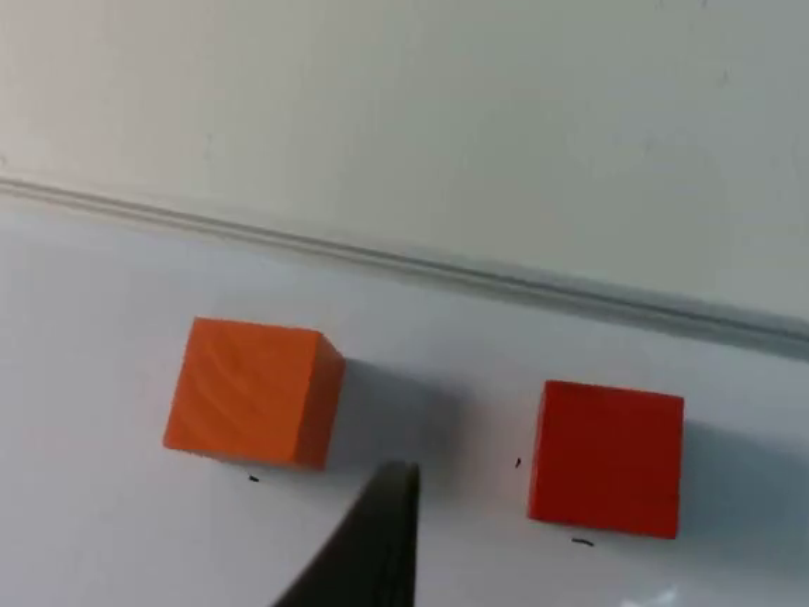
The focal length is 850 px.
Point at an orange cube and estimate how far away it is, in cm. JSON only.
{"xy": [258, 392], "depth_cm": 30.6}
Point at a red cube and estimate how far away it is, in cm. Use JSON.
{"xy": [608, 444], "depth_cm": 29.2}
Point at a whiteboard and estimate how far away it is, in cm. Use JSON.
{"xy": [657, 113], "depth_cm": 37.9}
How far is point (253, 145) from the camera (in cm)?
39.1
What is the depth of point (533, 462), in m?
0.320
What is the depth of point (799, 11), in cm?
38.7
